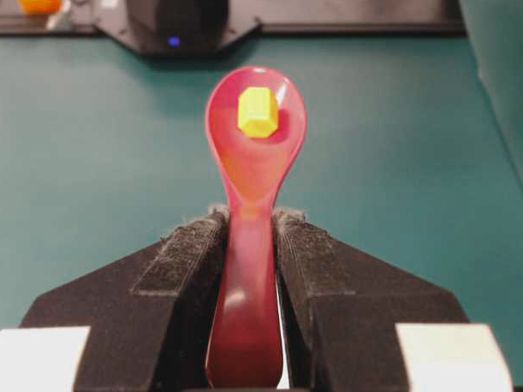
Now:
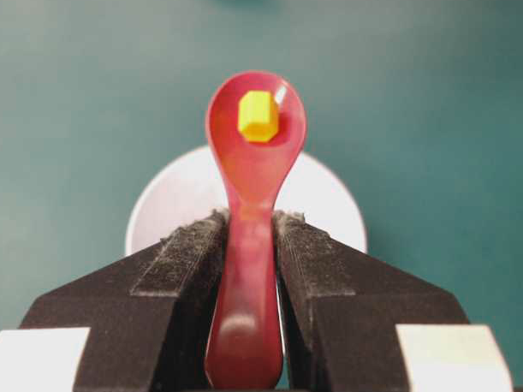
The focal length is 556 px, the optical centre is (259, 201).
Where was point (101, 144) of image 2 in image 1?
[48, 259]
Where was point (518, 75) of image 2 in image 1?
[443, 167]
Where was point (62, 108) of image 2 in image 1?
[9, 226]
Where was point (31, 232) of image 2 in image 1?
out of view
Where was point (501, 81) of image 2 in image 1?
[428, 173]
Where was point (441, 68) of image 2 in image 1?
[372, 164]
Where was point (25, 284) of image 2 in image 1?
out of view
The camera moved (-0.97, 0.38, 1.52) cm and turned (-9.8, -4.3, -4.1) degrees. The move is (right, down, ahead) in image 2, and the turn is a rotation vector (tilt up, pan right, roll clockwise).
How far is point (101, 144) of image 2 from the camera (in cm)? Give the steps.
Match in image 1: (48, 259)
Lens distortion: small
Corrected for the turn = (48, 259) rotated by (9.8, 4.3, 4.1) degrees = (95, 150)
Disparity in x = 95 − 101 = -6 px, too small to triangulate
Depth by eye ≈ 46.3 cm
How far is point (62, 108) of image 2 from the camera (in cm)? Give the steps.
Match in image 1: (9, 226)
Lens distortion: small
Corrected for the turn = (9, 226) rotated by (9.8, 4.3, 4.1) degrees = (58, 115)
Disparity in y = 115 − 108 = 7 px, too small to triangulate
Depth by eye ≈ 47.9 cm
